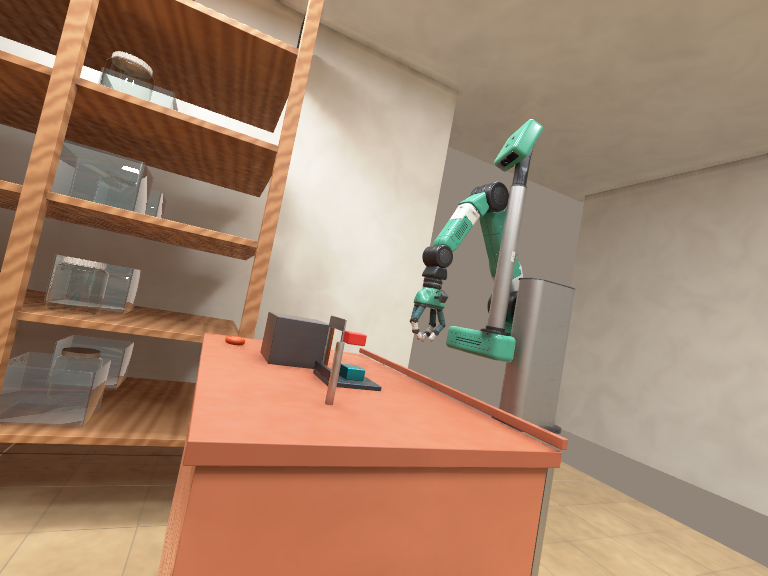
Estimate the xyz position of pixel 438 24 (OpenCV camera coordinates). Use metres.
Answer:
(0.384, -1.857, 2.687)

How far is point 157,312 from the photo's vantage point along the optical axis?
2.165 metres

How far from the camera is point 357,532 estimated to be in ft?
1.826

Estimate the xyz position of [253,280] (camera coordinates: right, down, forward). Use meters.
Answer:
(-0.562, -0.032, 1.642)

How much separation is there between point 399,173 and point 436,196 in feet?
1.292

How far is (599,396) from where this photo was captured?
4.428 metres

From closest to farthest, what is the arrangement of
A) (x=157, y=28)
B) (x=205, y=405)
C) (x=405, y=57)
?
1. (x=205, y=405)
2. (x=157, y=28)
3. (x=405, y=57)

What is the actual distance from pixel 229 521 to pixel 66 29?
70.03 inches

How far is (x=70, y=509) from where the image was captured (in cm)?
154.2

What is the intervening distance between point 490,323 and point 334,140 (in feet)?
7.451

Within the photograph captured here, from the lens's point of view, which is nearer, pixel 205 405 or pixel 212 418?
pixel 212 418

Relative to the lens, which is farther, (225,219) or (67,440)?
(225,219)

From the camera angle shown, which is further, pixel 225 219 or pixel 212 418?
pixel 225 219

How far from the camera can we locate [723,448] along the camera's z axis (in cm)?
333.3

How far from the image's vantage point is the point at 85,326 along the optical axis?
1.428 meters

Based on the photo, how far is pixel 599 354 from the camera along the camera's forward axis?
14.860ft

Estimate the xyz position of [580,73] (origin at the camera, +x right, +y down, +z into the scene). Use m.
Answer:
(1.496, -1.633, 2.903)

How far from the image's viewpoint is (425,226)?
328.6 cm

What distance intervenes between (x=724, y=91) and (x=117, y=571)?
4436 mm

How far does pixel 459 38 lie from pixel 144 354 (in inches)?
121.48

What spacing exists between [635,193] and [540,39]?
8.957 ft

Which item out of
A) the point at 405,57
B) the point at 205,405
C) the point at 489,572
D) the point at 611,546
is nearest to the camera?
the point at 205,405

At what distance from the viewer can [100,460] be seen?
1963 millimetres
